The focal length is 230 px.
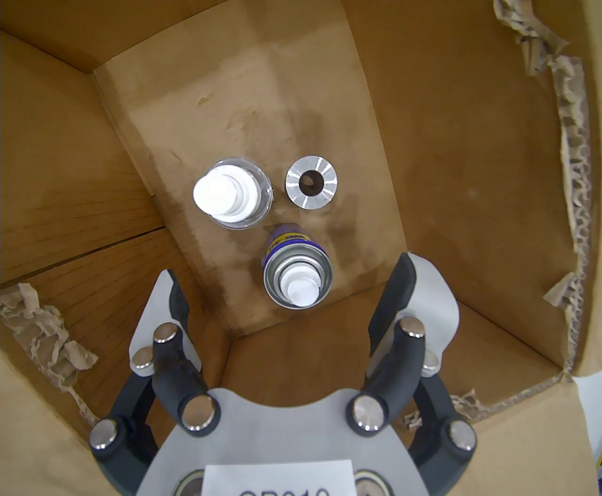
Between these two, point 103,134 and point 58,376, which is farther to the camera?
point 103,134

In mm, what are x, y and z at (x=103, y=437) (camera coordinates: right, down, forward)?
(-54, 52, 60)

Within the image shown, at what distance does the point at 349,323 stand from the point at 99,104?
0.296 m

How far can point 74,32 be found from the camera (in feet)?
0.439

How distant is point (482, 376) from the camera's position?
12.9cm

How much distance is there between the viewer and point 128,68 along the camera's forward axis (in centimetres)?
17.7

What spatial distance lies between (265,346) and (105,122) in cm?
25.1

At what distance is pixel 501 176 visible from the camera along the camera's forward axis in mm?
109

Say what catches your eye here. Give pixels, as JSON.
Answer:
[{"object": "white cap", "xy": [232, 193]}, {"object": "silver ribbed-top can", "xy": [310, 182]}]

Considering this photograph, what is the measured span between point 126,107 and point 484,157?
0.879 ft

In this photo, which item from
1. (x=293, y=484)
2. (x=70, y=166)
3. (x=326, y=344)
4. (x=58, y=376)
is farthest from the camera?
(x=326, y=344)

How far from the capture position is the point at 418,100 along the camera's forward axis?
143 millimetres

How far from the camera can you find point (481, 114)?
106mm

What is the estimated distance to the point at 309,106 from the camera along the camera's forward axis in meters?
0.194

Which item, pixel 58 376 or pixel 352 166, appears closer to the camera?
pixel 58 376

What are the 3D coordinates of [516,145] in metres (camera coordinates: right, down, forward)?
(0.100, -0.048, 0.095)

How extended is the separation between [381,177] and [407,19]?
0.117 metres

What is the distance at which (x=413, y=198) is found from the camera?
0.636ft
